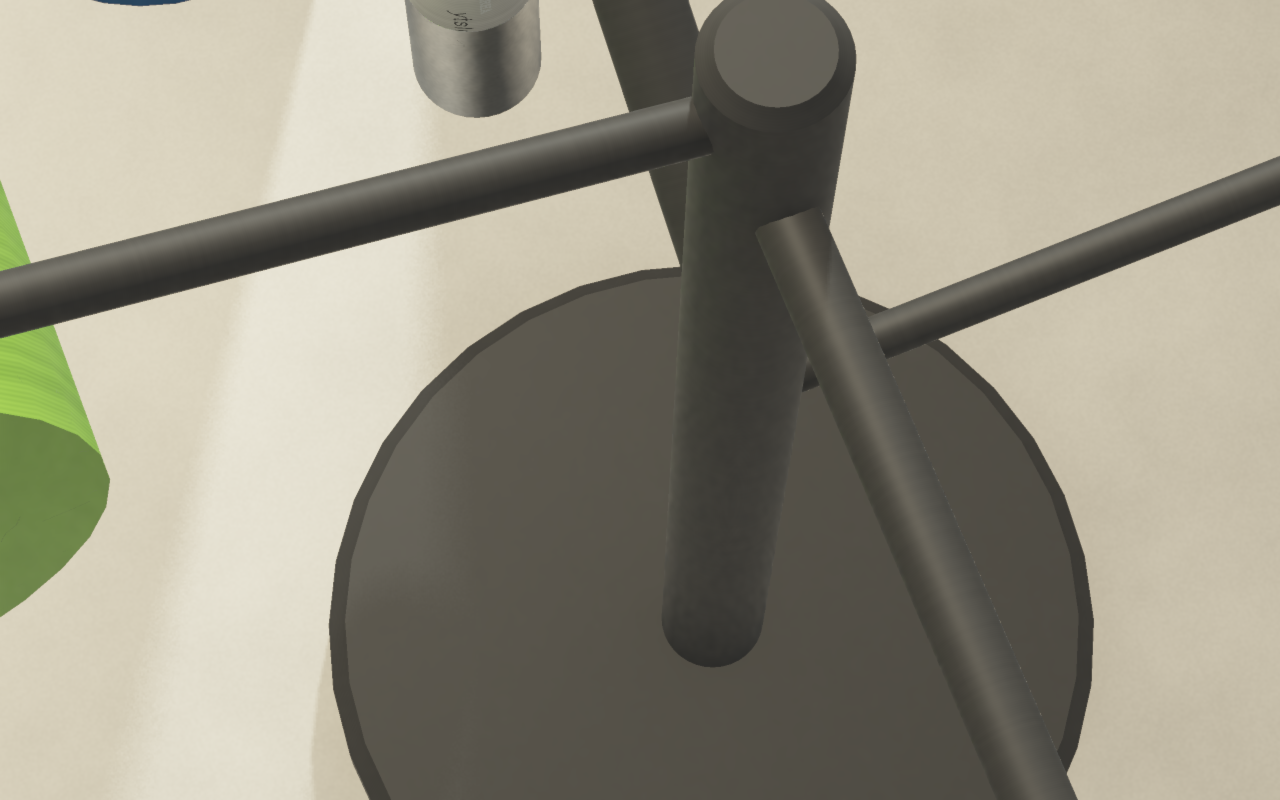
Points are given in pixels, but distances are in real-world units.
As the crow flies, pixel (992, 439) to pixel (269, 656) is 13.0 centimetres.
Pixel (391, 463) appears at a camera distance of 58.9 centimetres.
Relative to the camera, pixel (269, 656) sits at a depth of 59.2 centimetres.
